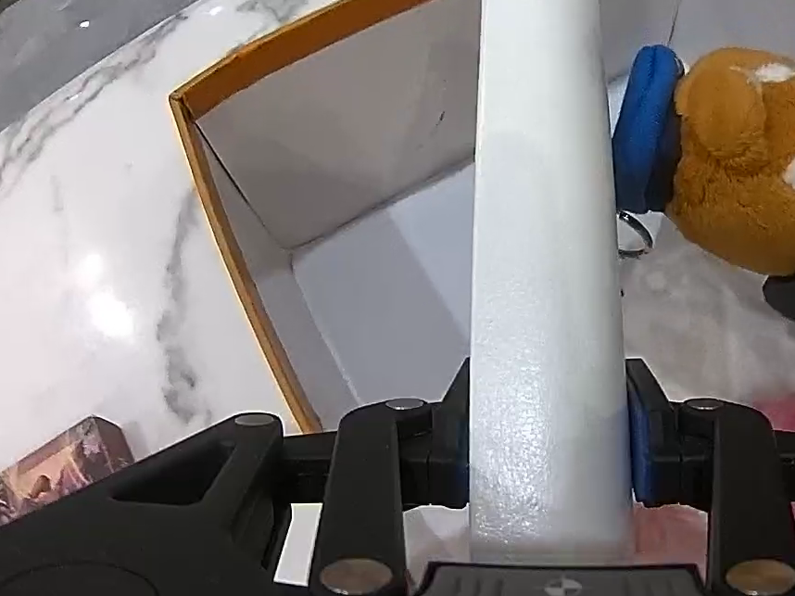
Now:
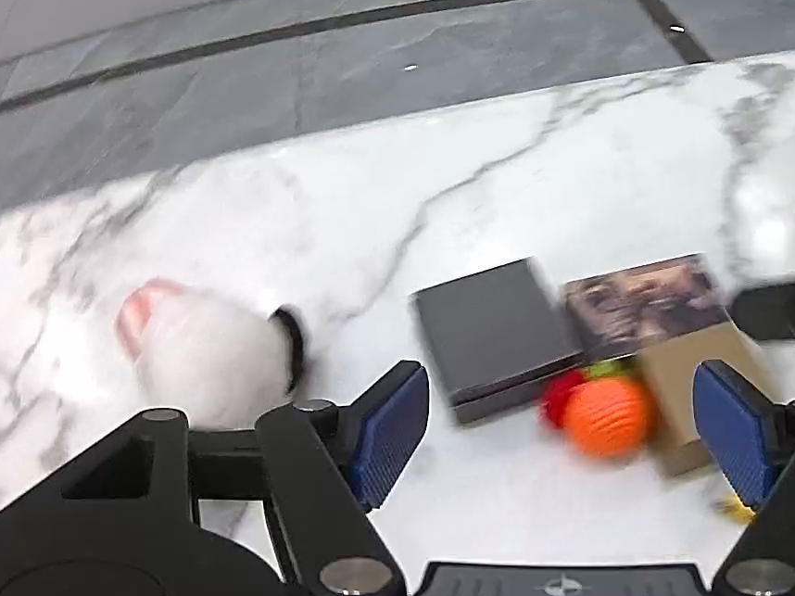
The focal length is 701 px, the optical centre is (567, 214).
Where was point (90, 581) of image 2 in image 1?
on the gripper
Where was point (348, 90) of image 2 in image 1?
[21, 78]
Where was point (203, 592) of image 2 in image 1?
on the gripper
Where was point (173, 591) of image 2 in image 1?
on the gripper
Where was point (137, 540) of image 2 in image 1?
on the gripper
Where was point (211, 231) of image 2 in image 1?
out of view
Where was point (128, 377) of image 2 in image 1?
out of view
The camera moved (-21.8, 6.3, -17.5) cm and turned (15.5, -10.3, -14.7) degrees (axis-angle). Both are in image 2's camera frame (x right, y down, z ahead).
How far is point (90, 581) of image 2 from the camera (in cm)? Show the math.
Same point in image 1: it moves with the camera, so can't triangulate
Estimated depth ≈ 5.0 cm
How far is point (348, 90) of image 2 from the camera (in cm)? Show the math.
Same point in image 1: (21, 78)
Lens distortion: too large to triangulate
Estimated depth ≈ 108.5 cm
